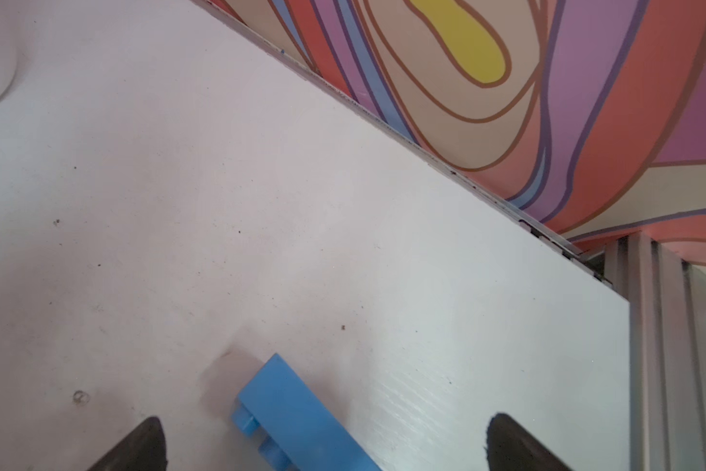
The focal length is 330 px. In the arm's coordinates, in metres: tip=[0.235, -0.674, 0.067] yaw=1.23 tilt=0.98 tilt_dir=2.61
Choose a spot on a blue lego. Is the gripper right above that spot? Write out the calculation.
Blue lego: pixel (317, 451)
Spot straight below the gripper: (303, 441)
Error right in the picture ≈ 0.005 m
Error up in the picture ≈ -0.002 m
Picture right, in the arm's axes = (cos(yaw), sin(yaw)) = (cos(1.23), sin(1.23)) = (0.334, 0.942)
Picture up, in the arm's axes = (-sin(yaw), cos(yaw)) = (-0.942, 0.334)
Move = error right * picture right + error up * picture up = 0.005 * (0.334, 0.942) + (-0.002) * (-0.942, 0.334) = (0.004, 0.004) m
New position = tip + move = (0.235, -0.674) + (0.004, 0.004) = (0.239, -0.670) m
Length of the move = sqrt(0.004^2 + 0.004^2) = 0.006 m
Lined up (within 0.02 m)? 0.006 < 0.02, so yes
